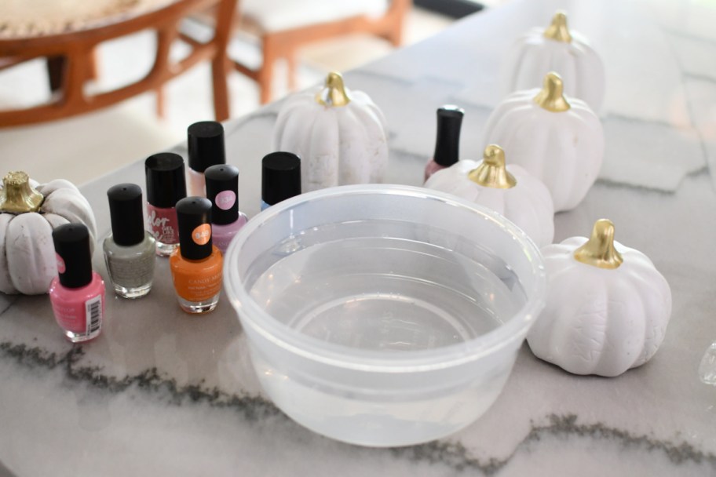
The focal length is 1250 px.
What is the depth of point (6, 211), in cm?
72.3
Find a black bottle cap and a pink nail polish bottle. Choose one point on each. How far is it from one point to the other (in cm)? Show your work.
Black bottle cap: at (73, 255), depth ≈ 67.9 cm
Pink nail polish bottle: at (76, 285), depth ≈ 69.2 cm
Offset across the image ≈ 1.7 cm
Depth offset = 69.2 - 67.9 = 1.3 cm
Total distance = √(offset across the image² + depth offset²) = √(1.7² + 1.3²) = 2.1 cm
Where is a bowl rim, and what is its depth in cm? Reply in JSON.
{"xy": [383, 358], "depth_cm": 61.4}
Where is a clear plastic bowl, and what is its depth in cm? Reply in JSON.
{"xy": [384, 310], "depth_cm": 72.7}
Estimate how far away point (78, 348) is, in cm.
71.4
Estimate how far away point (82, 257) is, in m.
0.683
